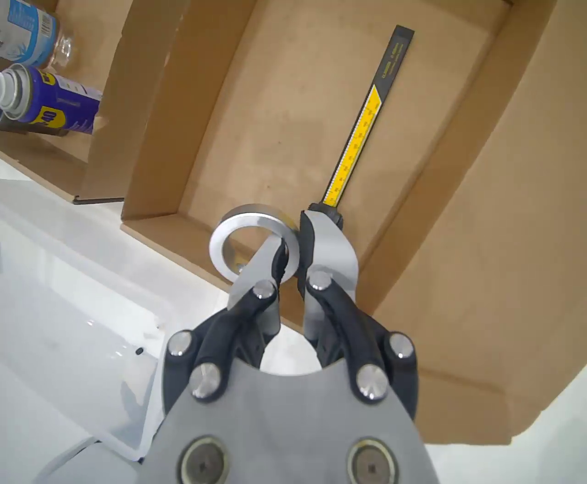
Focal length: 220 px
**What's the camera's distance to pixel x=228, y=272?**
5.4 in.

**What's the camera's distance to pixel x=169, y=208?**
8.8 in.

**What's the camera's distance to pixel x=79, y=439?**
15.1 in.

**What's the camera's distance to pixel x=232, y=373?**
2.4 in.

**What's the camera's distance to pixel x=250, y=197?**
8.7 in.

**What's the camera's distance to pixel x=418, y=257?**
5.6 in.

